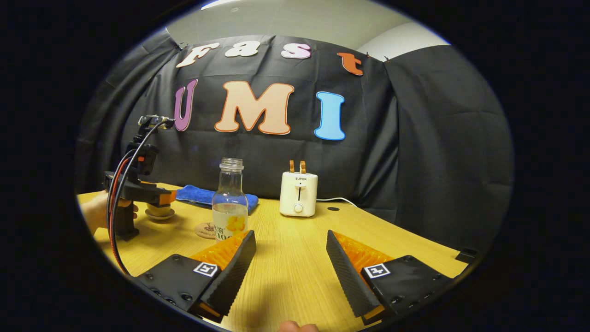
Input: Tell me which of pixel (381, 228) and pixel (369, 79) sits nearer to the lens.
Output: Pixel (381, 228).
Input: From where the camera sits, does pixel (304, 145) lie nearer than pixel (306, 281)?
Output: No.
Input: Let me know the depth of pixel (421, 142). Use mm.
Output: Roughly 570 mm.
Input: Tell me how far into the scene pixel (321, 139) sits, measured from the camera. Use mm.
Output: Roughly 695 mm.
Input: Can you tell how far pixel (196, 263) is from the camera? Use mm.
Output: Roughly 60 mm.
